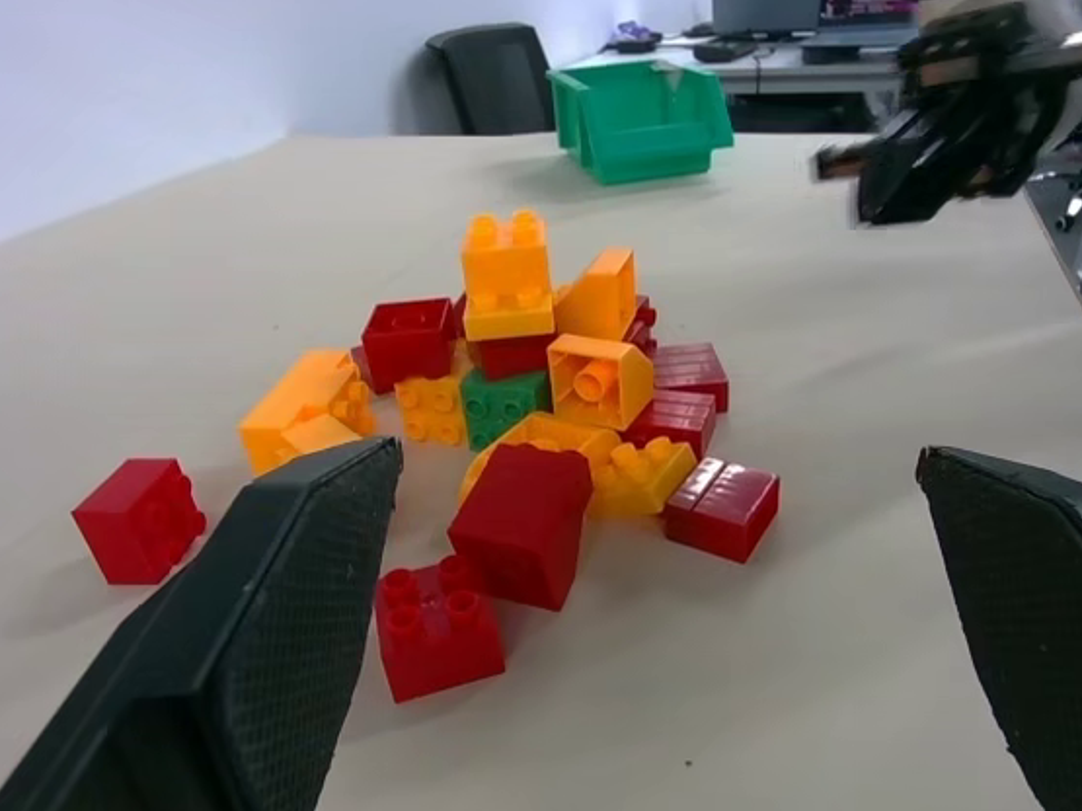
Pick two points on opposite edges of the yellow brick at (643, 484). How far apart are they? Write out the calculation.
Physical span ≈ 2.1 cm
Edge pixels: (643, 451), (643, 515)
Span in the image = 515 − 451 = 64 px
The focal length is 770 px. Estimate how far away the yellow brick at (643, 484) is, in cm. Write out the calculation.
Depth = focal length × physical span / span in the image = 770 × 2.1 / 64 = 25.3 cm
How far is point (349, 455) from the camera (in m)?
0.089
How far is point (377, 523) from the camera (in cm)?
9.2
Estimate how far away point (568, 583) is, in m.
0.230
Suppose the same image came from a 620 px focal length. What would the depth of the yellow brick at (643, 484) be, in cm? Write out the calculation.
Depth = focal length × physical span / span in the image = 620 × 2.1 / 64 = 20.3 cm
